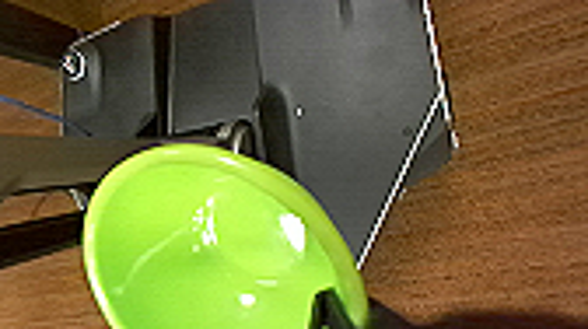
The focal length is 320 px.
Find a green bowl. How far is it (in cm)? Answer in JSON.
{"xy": [211, 236], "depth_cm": 16.9}
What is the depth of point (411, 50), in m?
0.391
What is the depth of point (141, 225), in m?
0.156
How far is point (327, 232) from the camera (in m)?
0.125
